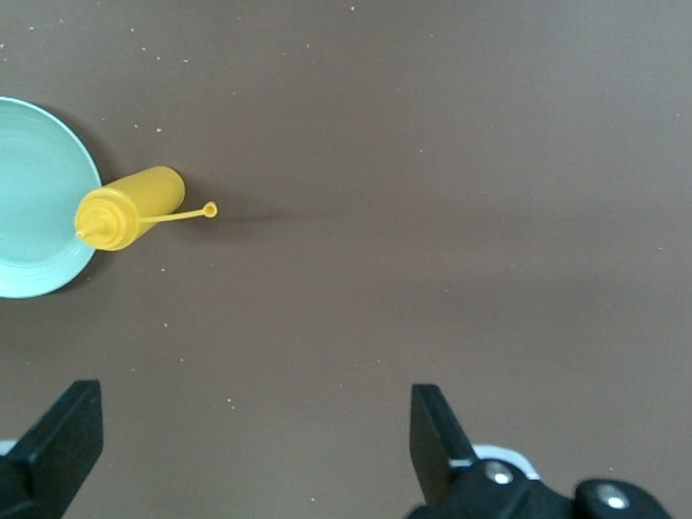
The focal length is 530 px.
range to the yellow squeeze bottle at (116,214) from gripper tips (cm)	25.3
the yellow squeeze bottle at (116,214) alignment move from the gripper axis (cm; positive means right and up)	-11.7, 2.7
